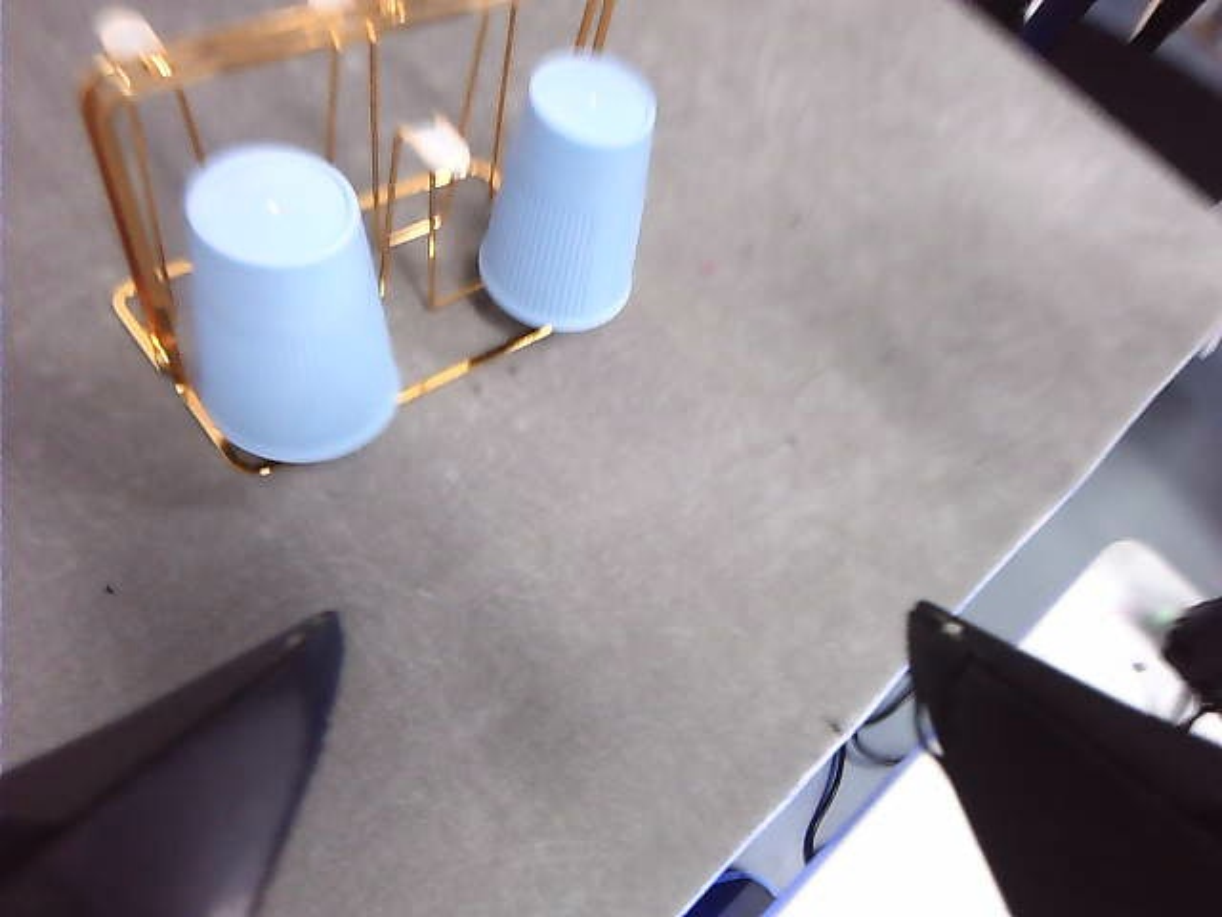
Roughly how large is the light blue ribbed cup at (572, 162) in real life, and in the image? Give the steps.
Actual size ≈ 13.0 cm
Edges: (547, 324), (589, 54)
Size in pixels = √((589 - 547)² + (324 - 54)²) = 273 px
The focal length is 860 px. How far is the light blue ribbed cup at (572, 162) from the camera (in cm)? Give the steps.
Distance = focal length · actual size / size in pixels = 860 · 13.0 / 273 = 41.0 cm
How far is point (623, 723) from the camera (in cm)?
39.5
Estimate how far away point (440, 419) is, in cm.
45.2
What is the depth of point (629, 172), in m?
0.398
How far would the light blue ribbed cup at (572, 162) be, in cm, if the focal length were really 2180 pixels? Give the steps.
Distance = focal length · actual size / size in pixels = 2180 · 13.0 / 273 = 103.8 cm
